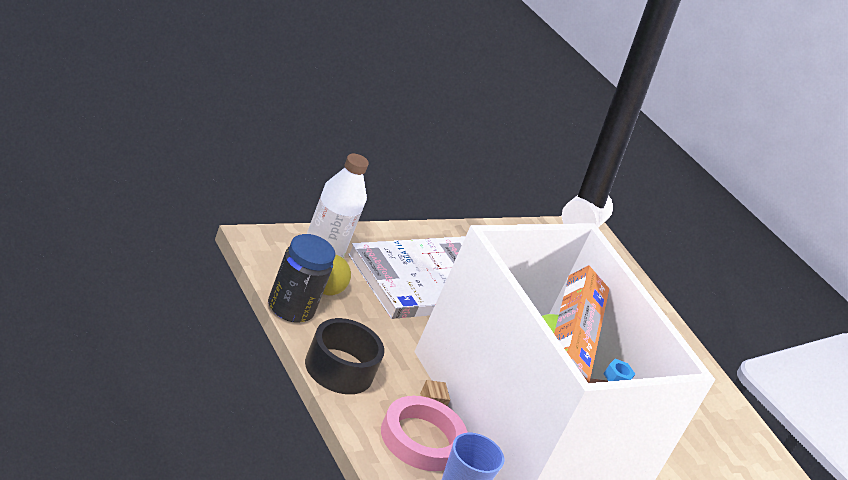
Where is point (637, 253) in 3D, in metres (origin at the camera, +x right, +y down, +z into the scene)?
(0.588, 0.037, 4.325)

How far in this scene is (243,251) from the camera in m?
2.164

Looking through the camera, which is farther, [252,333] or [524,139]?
[524,139]

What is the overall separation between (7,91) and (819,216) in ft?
7.523

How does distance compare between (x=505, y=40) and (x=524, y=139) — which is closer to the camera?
(x=524, y=139)

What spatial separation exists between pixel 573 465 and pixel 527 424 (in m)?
0.074

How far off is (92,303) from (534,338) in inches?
68.52

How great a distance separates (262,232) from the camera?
2213 millimetres

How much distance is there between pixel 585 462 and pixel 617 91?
54.7 cm

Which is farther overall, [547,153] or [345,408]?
[547,153]

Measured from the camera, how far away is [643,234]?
14.488ft

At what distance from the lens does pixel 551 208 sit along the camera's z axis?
4.359 meters

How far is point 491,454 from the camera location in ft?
6.208

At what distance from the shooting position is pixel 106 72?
4.141 metres

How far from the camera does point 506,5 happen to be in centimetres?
529.7

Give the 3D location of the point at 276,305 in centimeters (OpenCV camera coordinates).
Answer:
(-19.4, 8.6, 206.6)

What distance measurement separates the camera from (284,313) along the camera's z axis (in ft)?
6.772
